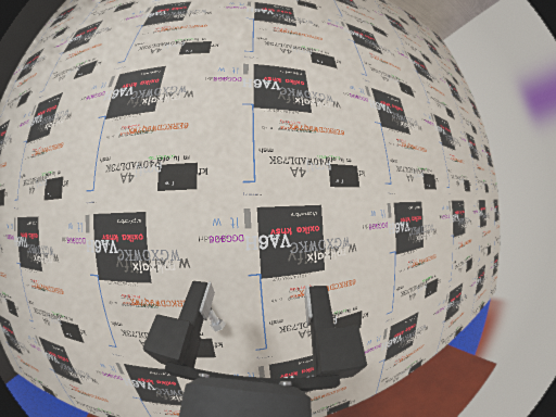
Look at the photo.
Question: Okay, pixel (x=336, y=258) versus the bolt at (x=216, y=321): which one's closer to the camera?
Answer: bolt at (x=216, y=321)

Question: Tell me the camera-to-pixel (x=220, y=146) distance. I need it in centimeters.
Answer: 18.0

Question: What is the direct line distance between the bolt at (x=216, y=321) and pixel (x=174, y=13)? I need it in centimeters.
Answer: 41.2

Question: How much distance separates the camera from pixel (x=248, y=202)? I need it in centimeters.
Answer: 18.3

